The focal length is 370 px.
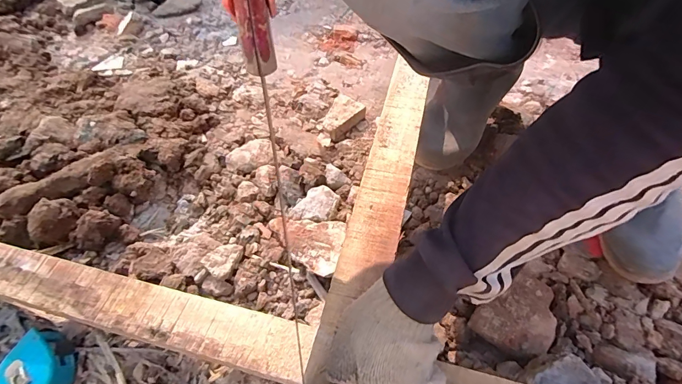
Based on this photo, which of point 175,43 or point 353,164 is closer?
point 353,164

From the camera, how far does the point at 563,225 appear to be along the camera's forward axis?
23.5cm

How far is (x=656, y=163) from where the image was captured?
0.647 feet

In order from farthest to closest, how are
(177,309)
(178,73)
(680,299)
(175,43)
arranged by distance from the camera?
(175,43), (178,73), (680,299), (177,309)

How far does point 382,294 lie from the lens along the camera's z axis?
0.30 m

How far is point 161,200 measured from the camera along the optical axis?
58.6 cm

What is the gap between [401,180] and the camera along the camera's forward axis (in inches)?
16.85

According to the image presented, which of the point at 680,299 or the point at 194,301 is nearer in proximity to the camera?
the point at 194,301

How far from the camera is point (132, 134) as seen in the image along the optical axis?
61.1 centimetres

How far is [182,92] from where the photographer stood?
706 millimetres

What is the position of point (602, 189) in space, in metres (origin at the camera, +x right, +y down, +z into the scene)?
(0.153, -0.001, 0.216)

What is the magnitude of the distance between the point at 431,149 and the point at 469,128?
6.2 cm

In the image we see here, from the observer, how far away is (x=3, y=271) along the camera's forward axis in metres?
0.42

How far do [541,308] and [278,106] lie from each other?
526 mm

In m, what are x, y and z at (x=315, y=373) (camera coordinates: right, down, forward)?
(-0.021, 0.150, 0.304)

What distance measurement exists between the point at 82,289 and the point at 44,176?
0.28 meters

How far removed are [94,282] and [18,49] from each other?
2.237 ft

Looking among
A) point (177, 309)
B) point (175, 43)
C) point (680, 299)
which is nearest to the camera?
point (177, 309)

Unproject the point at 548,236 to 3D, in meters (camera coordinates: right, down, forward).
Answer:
(0.137, 0.030, 0.243)

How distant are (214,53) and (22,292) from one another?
0.57m

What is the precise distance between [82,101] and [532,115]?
2.602ft

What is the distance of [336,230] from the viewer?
505 mm

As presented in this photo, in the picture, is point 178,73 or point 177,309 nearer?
point 177,309
